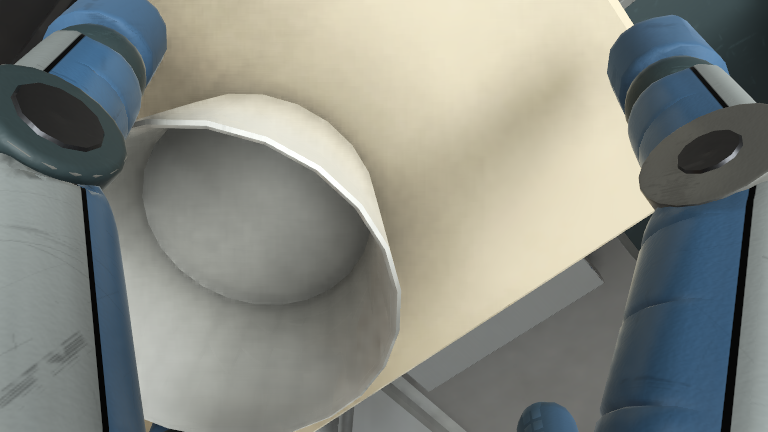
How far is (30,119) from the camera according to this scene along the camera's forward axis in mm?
67

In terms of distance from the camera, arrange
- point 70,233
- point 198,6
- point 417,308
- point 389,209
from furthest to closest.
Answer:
point 417,308
point 389,209
point 198,6
point 70,233

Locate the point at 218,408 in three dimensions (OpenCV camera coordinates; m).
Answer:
(-0.054, 0.063, 0.166)

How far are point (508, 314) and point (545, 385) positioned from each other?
0.349 metres

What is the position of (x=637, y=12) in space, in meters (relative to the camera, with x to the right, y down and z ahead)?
(0.357, -0.287, 0.710)

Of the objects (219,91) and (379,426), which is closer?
(219,91)

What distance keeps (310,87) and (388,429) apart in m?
1.217

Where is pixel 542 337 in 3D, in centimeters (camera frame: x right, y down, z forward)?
(40.9, 31.4, 130.1)

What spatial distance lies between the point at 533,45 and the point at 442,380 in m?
1.206

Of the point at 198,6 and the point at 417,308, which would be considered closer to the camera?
the point at 198,6

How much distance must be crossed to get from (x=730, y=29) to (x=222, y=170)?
81.1cm

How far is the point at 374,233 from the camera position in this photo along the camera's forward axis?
0.407ft

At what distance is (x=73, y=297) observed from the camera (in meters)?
0.056

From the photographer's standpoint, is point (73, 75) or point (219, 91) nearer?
point (73, 75)

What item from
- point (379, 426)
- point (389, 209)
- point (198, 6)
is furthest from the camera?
point (379, 426)

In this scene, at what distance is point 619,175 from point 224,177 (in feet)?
0.465

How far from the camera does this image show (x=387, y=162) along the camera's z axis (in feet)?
0.591

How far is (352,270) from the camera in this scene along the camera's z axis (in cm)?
19.5

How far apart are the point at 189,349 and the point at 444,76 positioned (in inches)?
5.10

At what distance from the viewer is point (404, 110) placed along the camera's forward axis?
6.75 inches

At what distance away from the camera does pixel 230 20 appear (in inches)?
6.26

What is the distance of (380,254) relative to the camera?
0.160 metres

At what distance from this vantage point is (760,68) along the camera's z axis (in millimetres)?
742
